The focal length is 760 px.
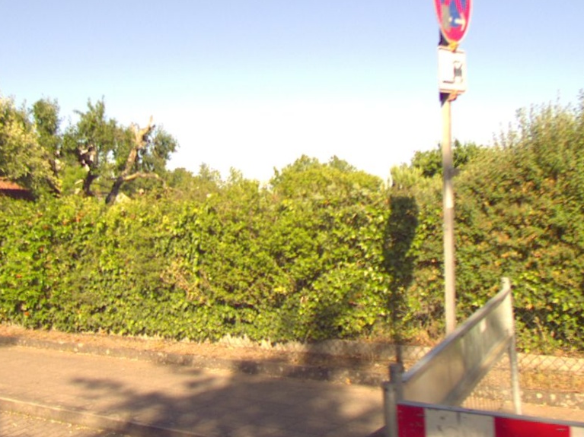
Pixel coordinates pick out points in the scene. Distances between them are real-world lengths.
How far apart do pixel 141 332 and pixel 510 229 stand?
4.16m

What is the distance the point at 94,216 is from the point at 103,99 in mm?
13572

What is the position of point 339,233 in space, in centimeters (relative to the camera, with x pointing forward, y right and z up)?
(722, 41, -14)

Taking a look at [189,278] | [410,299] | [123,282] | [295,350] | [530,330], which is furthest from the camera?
[123,282]

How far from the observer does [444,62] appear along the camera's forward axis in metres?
4.26

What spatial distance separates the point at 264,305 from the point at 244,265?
472 mm

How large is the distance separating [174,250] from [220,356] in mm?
1310

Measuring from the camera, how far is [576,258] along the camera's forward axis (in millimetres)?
6202

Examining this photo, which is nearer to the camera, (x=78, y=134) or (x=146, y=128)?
(x=78, y=134)

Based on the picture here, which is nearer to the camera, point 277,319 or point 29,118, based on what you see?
point 277,319

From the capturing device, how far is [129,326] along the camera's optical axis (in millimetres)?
8498

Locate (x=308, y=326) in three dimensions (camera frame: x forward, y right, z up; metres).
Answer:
(7.29, 0.14, -1.00)

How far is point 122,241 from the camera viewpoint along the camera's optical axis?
862 cm

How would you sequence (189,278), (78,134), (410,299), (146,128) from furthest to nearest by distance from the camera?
(146,128) → (78,134) → (189,278) → (410,299)

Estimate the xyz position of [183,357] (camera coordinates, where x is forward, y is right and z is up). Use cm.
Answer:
(769, -112, -139)

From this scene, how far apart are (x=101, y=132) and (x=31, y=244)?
350 inches

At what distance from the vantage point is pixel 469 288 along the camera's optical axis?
6550 mm

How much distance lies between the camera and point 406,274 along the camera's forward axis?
6.84m

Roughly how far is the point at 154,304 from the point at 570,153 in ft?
14.4

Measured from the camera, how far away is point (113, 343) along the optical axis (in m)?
8.48

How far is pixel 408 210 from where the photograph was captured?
22.3 ft

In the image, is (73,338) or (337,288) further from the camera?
(73,338)

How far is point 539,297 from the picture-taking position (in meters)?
6.23
